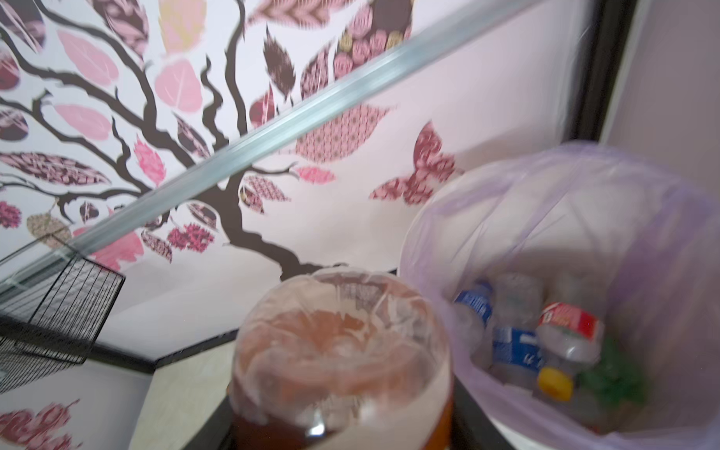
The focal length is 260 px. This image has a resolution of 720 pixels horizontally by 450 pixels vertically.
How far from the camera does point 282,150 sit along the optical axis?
0.415 m

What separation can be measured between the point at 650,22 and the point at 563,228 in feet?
0.787

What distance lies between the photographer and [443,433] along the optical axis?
0.070m

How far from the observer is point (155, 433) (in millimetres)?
645

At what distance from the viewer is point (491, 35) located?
35.0 cm

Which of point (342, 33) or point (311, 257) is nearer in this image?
point (342, 33)

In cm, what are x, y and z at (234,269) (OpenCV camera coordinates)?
(-29.3, 9.5, 59.6)

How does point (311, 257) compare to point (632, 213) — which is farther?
point (311, 257)

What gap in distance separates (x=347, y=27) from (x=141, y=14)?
0.743 ft

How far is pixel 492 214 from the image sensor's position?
0.367 m

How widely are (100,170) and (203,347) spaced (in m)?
0.557

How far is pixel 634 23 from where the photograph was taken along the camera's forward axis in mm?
324

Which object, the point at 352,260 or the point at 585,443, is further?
the point at 352,260

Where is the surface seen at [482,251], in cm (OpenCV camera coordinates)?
(18.5, 3.7, 41.4)

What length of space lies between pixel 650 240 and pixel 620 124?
226mm

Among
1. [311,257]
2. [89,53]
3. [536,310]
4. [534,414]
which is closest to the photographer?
[534,414]

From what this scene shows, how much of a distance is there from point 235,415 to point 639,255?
0.400m

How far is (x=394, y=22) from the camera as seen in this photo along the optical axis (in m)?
0.315

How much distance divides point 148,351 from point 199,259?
46.0cm

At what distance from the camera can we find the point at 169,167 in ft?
1.292

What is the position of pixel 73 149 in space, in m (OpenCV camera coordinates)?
(-0.409, -0.101, 0.345)

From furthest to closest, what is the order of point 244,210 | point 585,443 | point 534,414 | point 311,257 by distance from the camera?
1. point 311,257
2. point 244,210
3. point 534,414
4. point 585,443

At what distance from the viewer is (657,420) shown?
303 mm
